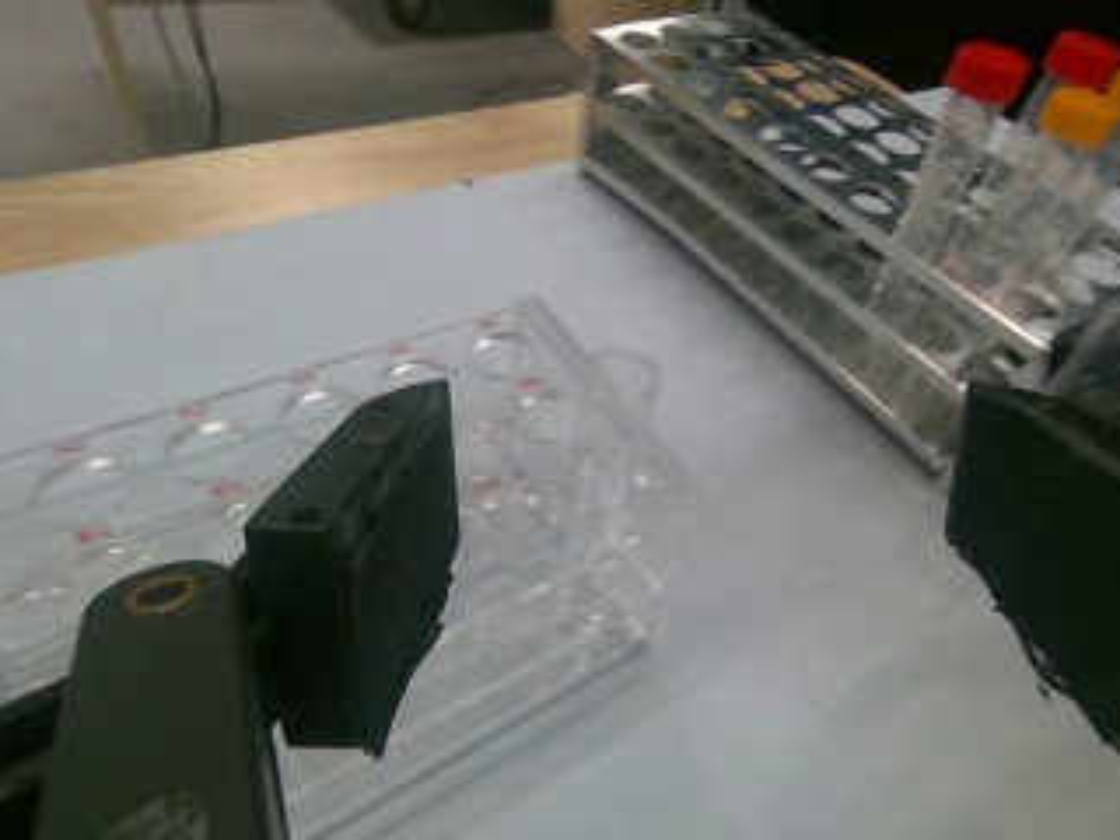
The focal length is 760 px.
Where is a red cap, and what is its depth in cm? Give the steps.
Pixel: (985, 75)
Endpoints: (954, 60), (1020, 82)
Size in the image = √((1020 − 954)² + (82 − 60)²) = 70 px
Actual size ≈ 2.1 cm
Distance = focal length × actual size / size in the image = 760 × 2.1 / 70 = 22.8 cm
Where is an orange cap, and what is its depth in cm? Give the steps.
Pixel: (1083, 113)
Endpoints: (1046, 103), (1111, 129)
Size in the image = √((1111 − 1046)² + (129 − 103)²) = 70 px
Actual size ≈ 2.1 cm
Distance = focal length × actual size / size in the image = 760 × 2.1 / 70 = 22.8 cm
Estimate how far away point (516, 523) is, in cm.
16.4
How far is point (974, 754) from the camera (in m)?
0.219
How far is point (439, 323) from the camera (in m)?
0.305
